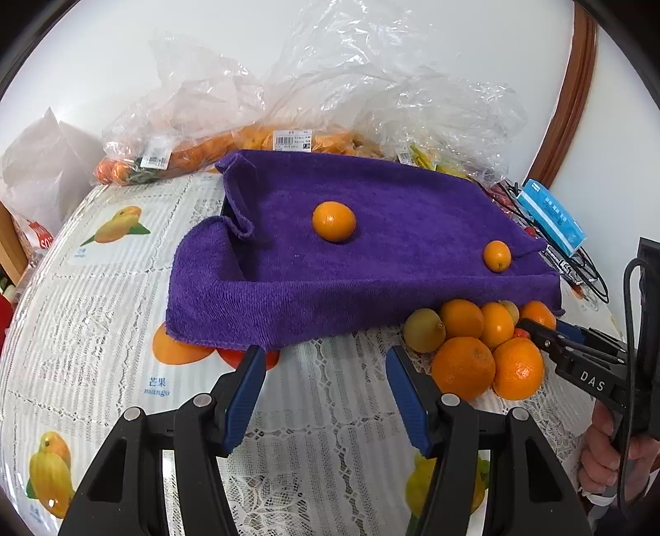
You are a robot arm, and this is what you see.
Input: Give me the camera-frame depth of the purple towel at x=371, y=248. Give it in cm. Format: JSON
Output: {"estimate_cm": 21.3}
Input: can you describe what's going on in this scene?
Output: a gripper with two dark jaws is reaching over a table covered with a lacy, fruit-printed cloth. there's a towel spread out with a couple of small round orange fruits on it, and more fruit piled up beside it. clear plastic bags of produce sit along the back, and a hand is visible at the lower right.
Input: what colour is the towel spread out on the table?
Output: deep purple
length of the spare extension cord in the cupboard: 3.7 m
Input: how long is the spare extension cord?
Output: the spare extension cord is 3.7 m long.
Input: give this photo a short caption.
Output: a gripper reaches toward fruit on and around a towel on a patterned table.
